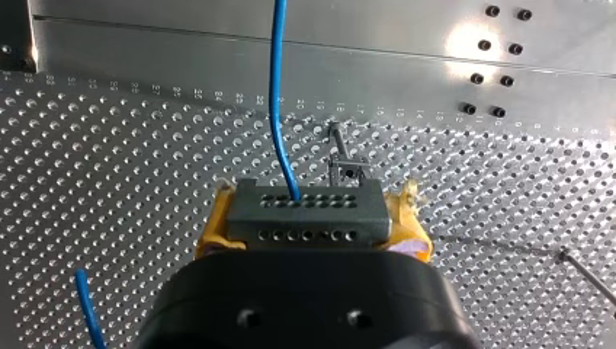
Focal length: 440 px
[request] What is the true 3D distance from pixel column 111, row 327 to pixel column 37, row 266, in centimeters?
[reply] Close to 11.8 centimeters.
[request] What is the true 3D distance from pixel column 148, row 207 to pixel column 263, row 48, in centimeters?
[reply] Close to 22.2 centimeters.
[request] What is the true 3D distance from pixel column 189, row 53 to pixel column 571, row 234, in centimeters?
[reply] Close to 47.2 centimeters.
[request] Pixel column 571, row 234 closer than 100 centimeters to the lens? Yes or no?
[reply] Yes
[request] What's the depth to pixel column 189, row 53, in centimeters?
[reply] The camera is 43.7 centimeters from pixel column 189, row 53.
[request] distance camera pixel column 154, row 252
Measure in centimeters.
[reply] The depth is 52.4 centimeters.
